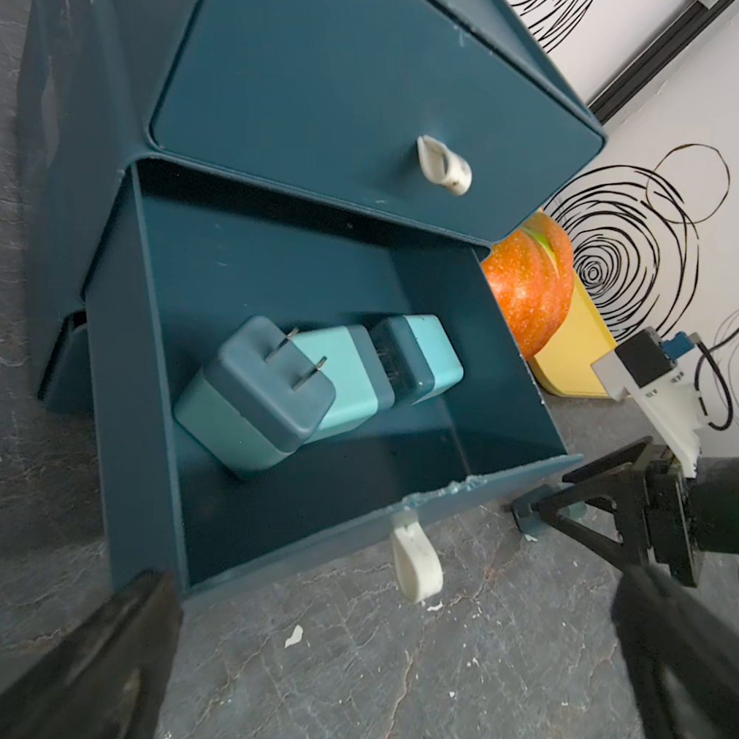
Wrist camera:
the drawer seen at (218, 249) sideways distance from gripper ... Left: 3.3in.
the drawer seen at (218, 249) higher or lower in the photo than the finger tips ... Higher.
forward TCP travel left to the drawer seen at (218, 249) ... 6.2in.
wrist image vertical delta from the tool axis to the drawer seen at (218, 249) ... Up: 0.3in.
